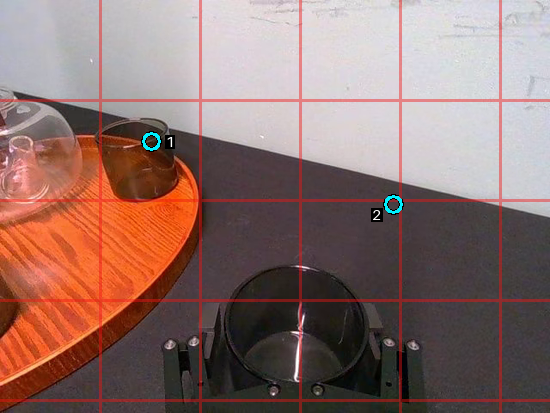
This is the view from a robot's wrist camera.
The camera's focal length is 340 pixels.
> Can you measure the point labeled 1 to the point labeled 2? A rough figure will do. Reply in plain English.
The direct distance between the point labeled 1 and the point labeled 2 works out to 9 inches.
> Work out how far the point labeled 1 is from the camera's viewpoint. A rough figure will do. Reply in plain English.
The point labeled 1 lies at roughly 12 inches from the camera.
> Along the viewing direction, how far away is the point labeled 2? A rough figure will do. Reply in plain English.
The range from the camera to the point labeled 2 is 13 inches.
